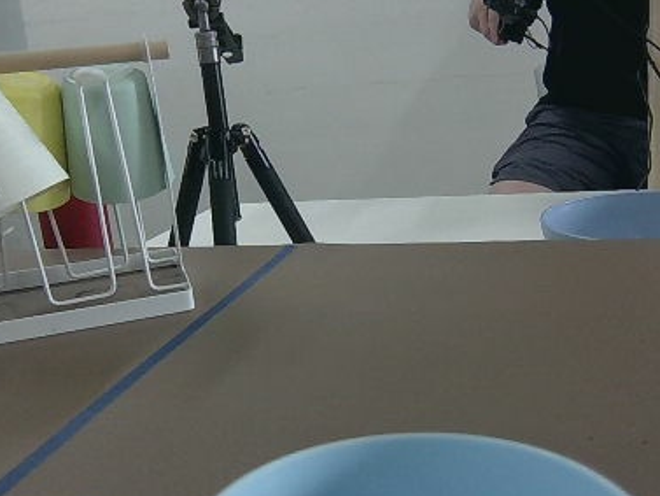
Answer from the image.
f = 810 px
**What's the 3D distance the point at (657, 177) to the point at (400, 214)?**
About 37.7 centimetres

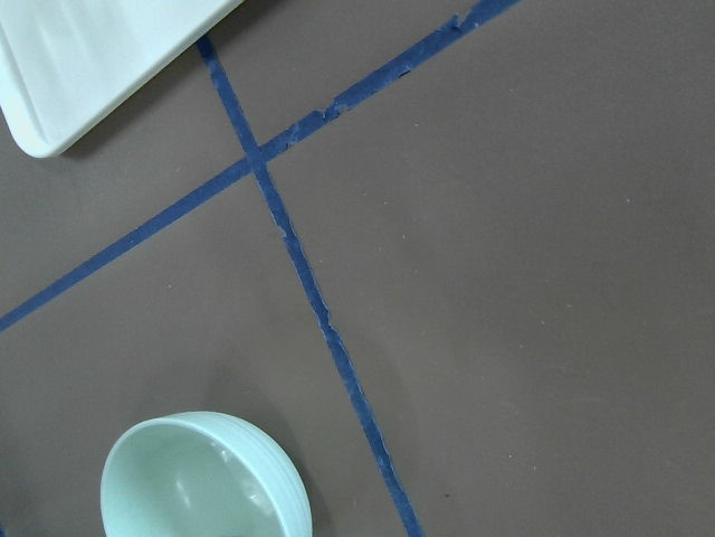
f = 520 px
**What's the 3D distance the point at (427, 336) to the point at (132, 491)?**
About 20.9 centimetres

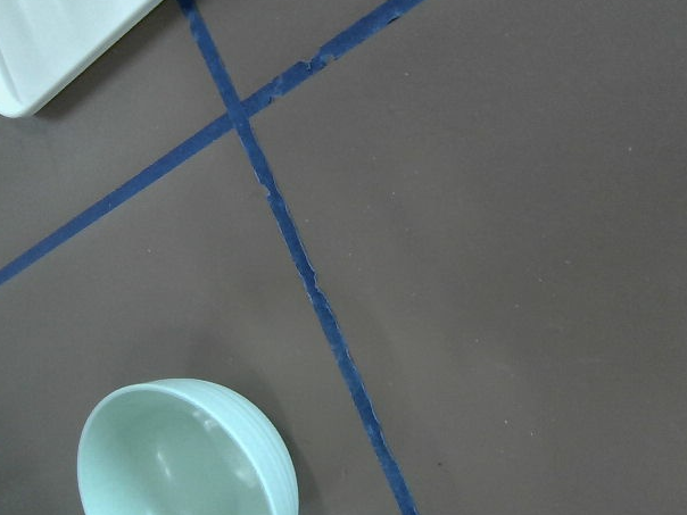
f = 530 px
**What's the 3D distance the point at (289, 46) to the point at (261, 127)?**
About 4.5 centimetres

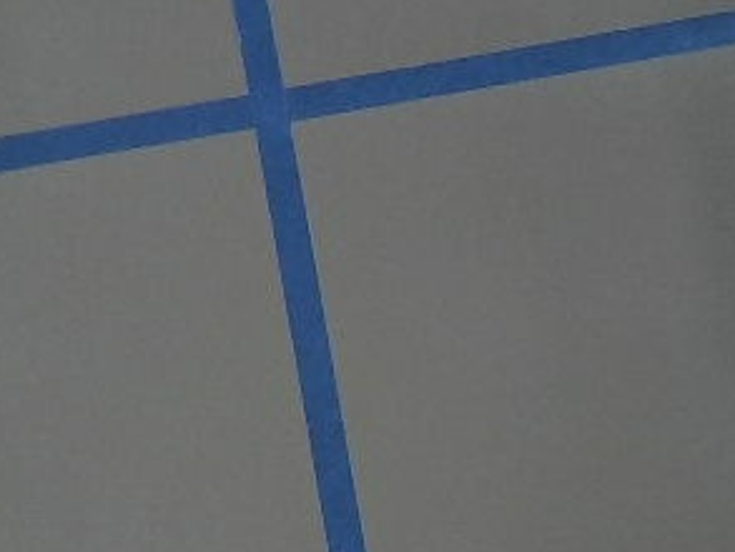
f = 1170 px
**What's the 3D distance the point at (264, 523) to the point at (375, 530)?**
About 3.0 centimetres

